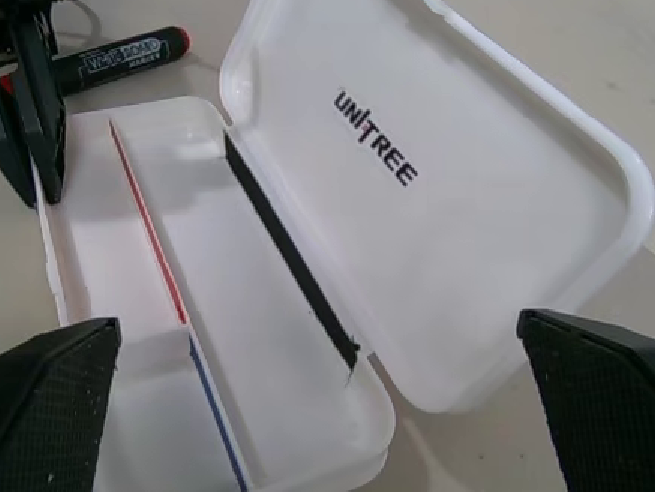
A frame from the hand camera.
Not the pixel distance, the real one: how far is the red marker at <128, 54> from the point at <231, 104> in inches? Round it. About 3 inches apart.
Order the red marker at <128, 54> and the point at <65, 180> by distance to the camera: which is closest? The point at <65, 180> is closer.
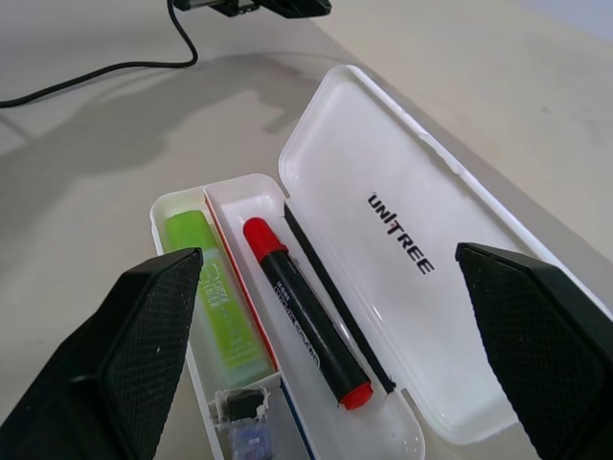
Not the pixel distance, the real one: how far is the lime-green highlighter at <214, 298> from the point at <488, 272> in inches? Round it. About 6 inches apart.
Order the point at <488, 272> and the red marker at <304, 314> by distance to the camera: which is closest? The point at <488, 272> is closer.
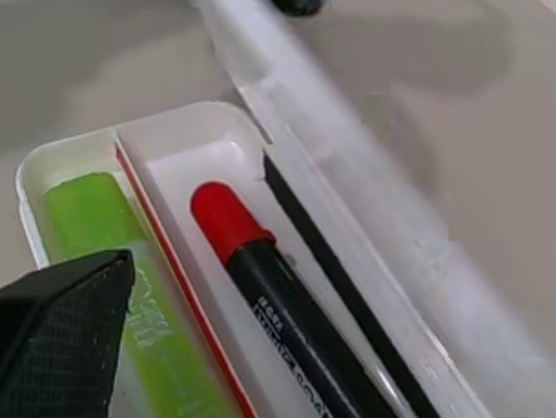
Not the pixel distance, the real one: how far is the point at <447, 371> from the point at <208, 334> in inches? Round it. About 3 inches apart.
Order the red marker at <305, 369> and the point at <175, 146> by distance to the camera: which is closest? The red marker at <305, 369> is closer.
